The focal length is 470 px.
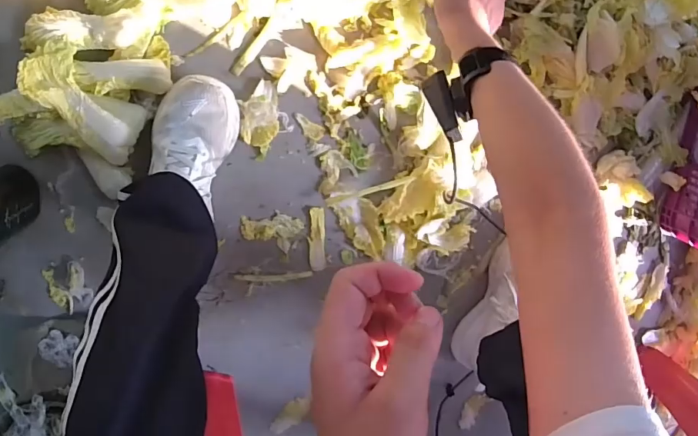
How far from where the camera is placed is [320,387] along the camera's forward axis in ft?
0.767

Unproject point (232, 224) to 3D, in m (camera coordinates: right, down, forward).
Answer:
(-0.179, 0.012, 0.712)

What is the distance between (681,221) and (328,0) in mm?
804

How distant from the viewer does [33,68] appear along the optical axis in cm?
53.2

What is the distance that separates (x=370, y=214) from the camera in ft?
2.406

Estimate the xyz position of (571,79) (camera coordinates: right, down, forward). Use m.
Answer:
(0.383, -0.221, 0.712)

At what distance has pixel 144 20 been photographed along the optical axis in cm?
56.6

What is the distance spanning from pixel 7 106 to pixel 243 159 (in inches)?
15.17

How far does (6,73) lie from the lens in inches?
22.68

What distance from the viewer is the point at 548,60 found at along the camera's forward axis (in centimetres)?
71.5

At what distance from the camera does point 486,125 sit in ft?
1.331

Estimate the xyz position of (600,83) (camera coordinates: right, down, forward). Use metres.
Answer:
(0.452, -0.221, 0.726)

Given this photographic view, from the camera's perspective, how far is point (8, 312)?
0.692 m

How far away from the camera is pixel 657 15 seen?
0.619 m

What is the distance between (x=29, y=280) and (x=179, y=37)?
0.498m
